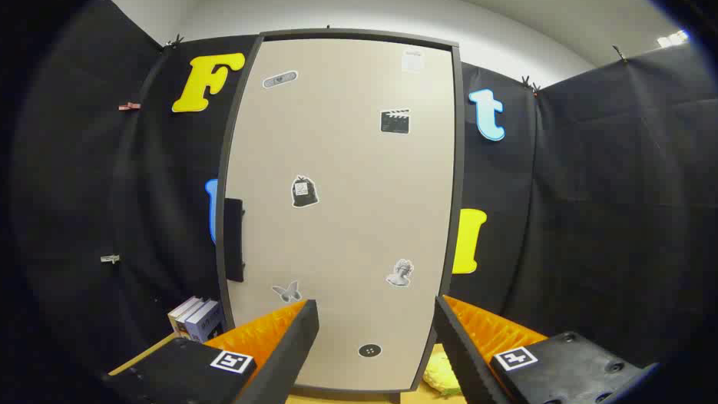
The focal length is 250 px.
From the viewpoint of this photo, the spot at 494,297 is 113.8 cm away.
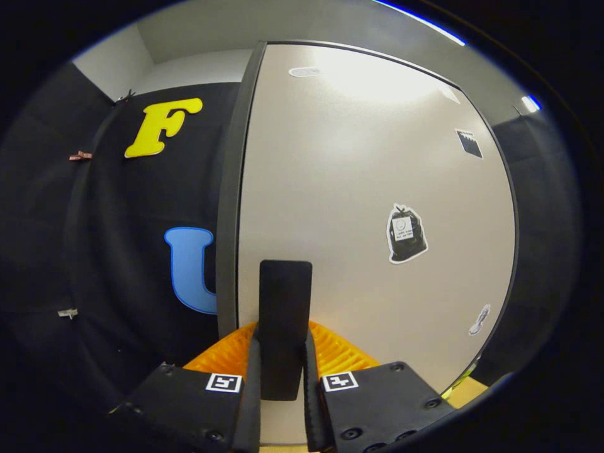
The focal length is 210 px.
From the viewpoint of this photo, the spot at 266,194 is 14.4 cm away.
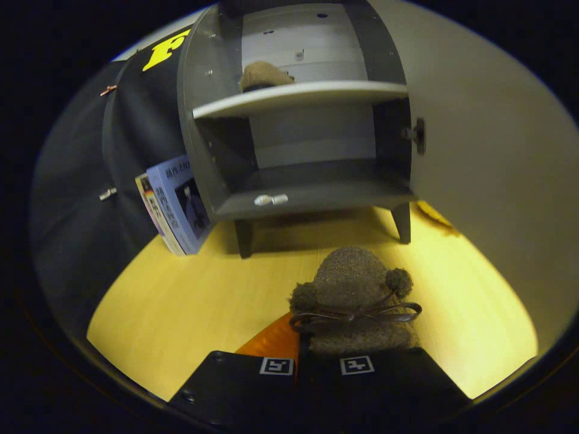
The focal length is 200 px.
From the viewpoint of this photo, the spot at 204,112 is 25.5 cm away.
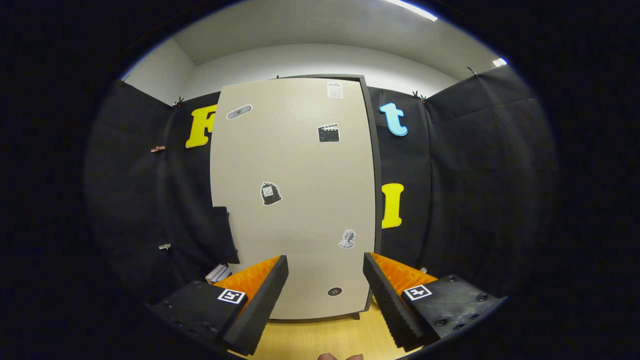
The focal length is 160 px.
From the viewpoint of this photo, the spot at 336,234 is 30.4 cm away.
